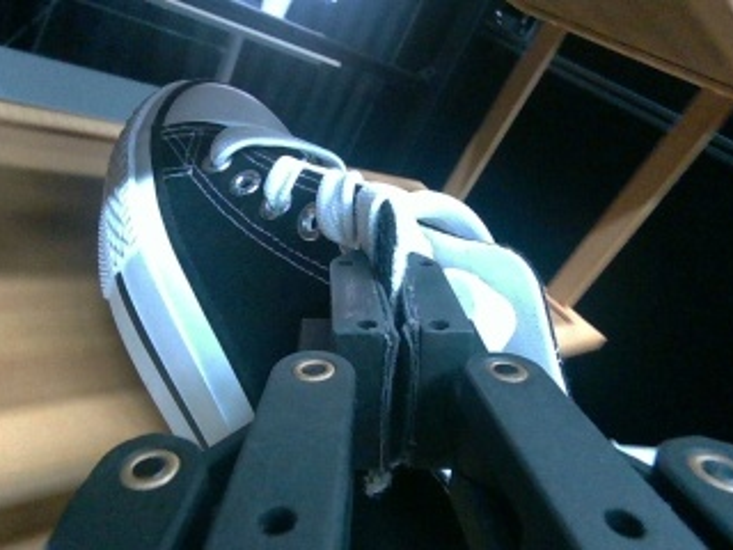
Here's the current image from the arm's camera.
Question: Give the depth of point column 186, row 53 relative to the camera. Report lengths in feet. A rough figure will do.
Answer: 5 ft

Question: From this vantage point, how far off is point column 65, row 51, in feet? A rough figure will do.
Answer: 5 ft

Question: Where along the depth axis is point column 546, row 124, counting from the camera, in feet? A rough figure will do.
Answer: 4 ft

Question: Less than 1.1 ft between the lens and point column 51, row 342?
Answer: Yes

